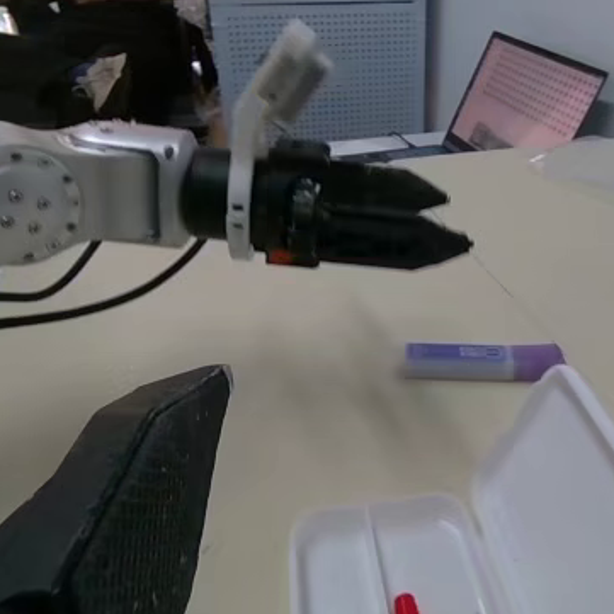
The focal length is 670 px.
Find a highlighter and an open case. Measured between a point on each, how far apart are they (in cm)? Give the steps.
Highlighter: pixel (482, 359), depth ~ 43.6 cm
Open case: pixel (541, 585), depth ~ 27.3 cm
Offset across the image ~ 8.2 cm
Depth offset = 43.6 - 27.3 = 16.3 cm
Distance = sqrt(offset across the image**2 + depth offset**2) = sqrt(8.2**2 + 16.3**2) = 18.2 cm
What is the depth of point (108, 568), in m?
0.062
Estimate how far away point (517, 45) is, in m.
1.182
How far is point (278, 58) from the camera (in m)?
0.303
